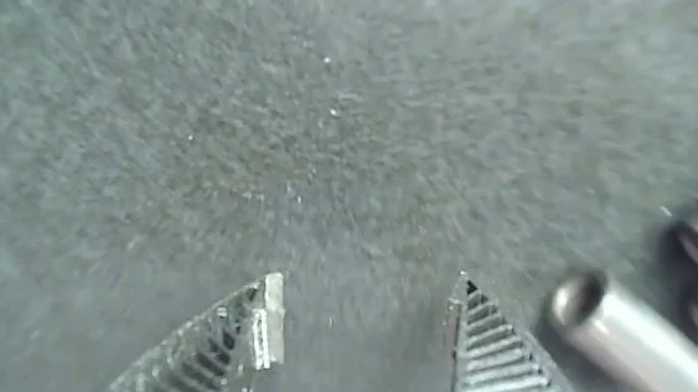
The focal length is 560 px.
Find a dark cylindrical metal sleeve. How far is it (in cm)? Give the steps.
Pixel: (624, 336)
Opposite edges: (609, 372), (656, 313)
Size in the image = √((656 − 609)² + (372 − 313)²) = 75 px
Real size ≈ 1.7 cm
Distance from the camera = focal length × real size / size in the image = 560 × 1.7 / 75 = 12.7 cm
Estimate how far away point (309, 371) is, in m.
0.132
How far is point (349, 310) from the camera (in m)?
0.128
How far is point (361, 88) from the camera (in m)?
0.119
